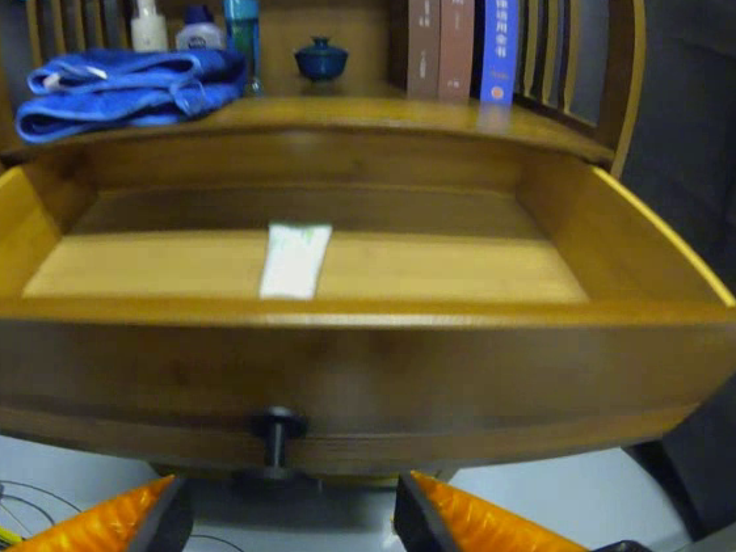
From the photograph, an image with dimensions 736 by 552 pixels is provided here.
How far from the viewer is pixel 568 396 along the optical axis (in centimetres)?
15.7

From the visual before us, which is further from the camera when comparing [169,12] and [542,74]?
[169,12]

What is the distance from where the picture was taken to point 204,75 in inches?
11.86

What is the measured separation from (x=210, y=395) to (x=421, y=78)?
442 mm

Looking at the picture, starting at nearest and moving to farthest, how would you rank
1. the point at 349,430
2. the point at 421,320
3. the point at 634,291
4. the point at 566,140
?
the point at 421,320 → the point at 349,430 → the point at 634,291 → the point at 566,140

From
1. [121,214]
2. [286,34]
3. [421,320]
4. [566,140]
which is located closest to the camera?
[421,320]

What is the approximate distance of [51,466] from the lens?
0.62 m

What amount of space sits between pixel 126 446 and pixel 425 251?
293 mm

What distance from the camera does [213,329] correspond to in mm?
119

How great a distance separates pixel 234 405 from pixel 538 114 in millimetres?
444

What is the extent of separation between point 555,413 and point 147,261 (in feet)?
1.07

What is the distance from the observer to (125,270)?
1.041 feet

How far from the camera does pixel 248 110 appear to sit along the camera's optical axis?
331 millimetres

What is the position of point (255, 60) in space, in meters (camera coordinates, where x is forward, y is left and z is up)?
(0.441, 0.120, 0.300)

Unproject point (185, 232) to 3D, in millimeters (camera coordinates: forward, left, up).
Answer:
(368, 165, 49)

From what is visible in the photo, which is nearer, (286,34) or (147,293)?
(147,293)

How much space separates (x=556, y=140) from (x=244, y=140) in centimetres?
30.2

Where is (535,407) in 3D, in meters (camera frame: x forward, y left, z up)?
(0.160, -0.071, -0.059)

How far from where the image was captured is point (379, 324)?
4.83 inches

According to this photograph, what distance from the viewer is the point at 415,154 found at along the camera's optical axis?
0.44 meters

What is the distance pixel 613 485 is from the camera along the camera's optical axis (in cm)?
65.0

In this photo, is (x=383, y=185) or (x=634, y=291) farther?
(x=383, y=185)

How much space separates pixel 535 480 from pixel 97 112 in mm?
874
